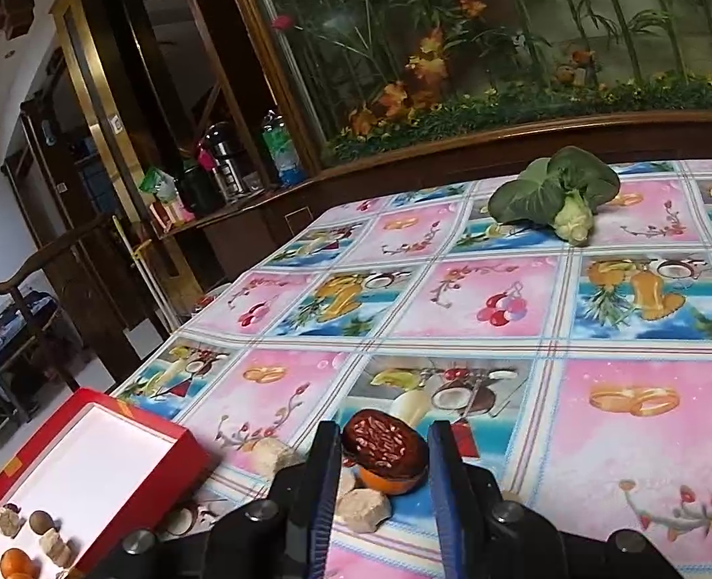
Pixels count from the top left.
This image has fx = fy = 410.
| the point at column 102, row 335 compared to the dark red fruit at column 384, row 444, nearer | the dark red fruit at column 384, row 444 |
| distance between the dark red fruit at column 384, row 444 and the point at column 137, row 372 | 429 mm |
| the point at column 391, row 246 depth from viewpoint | 513 mm |
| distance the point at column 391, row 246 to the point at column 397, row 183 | 934 mm |
